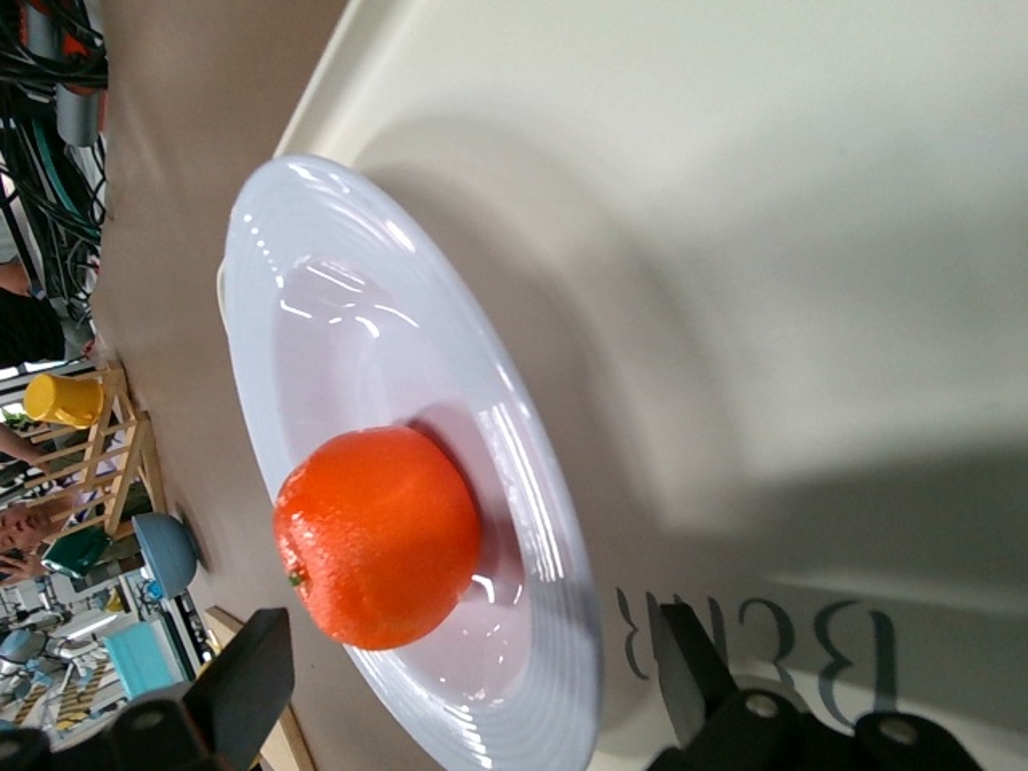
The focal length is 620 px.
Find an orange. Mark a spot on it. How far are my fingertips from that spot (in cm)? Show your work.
Where the fingertips would meet: pixel (476, 614), depth ≈ 16.4 cm
Orange: pixel (376, 518), depth ≈ 18.8 cm
Ahead = object depth - fingertip depth = 18.8 - 16.4 = 2.4 cm
Right of the fingertips ≈ -3.2 cm
Down from the fingertips ≈ -2.0 cm
Distance = √(ahead² + right² + down²) = √(2.4² + (-3.2)² + (-2.0)²) = 4.5 cm
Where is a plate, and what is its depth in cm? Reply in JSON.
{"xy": [355, 328], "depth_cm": 22.7}
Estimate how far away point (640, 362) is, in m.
0.150
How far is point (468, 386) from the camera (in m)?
0.148
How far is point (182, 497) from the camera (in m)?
0.843
